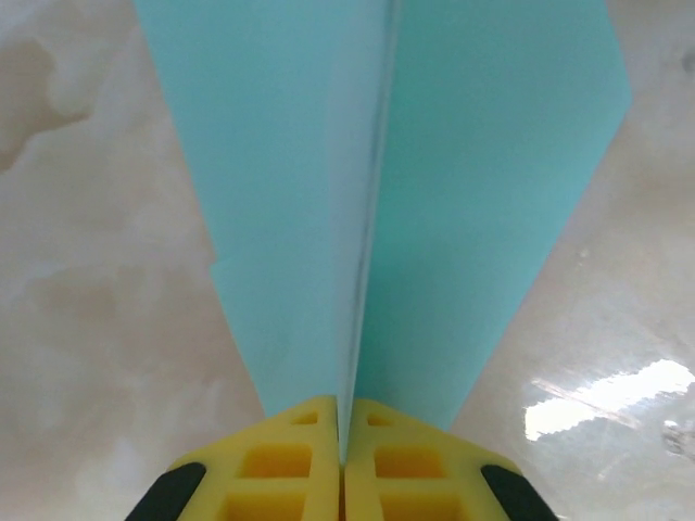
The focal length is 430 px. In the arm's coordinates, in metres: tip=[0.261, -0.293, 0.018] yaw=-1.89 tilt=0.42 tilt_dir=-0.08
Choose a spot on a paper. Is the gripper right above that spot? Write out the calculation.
Paper: pixel (478, 163)
Where the gripper would land: (346, 408)
Offset right in the picture ≈ 0.029 m
Offset up in the picture ≈ 0.056 m
Picture right, in the arm's axes = (cos(yaw), sin(yaw)) = (cos(-1.89), sin(-1.89)) = (-0.314, -0.949)
Picture up, in the arm's axes = (-sin(yaw), cos(yaw)) = (0.949, -0.314)
Move = offset right × picture right + offset up × picture up = 0.029 × (-0.314, -0.949) + 0.056 × (0.949, -0.314) = (0.044, -0.045) m
Target = tip + move = (0.261, -0.293) + (0.044, -0.045) = (0.305, -0.338) m
Length of the move = √(0.044² + (-0.045)²) = 0.063 m
Lined up (within 0.02 m)? 0.063 ≥ 0.02, so no
